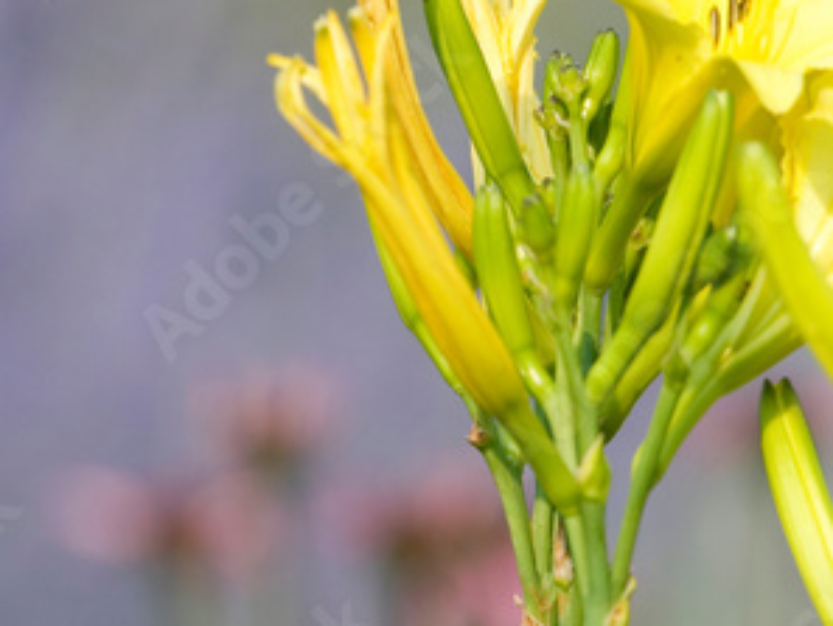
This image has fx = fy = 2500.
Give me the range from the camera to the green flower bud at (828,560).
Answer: The photo places the green flower bud at (828,560) at a depth of 545mm.
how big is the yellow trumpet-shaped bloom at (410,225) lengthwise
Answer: Measured end to end, the yellow trumpet-shaped bloom at (410,225) is approximately 111mm.
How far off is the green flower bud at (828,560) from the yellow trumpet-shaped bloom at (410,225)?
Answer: The 3D distance between the yellow trumpet-shaped bloom at (410,225) and the green flower bud at (828,560) comes to 118mm.
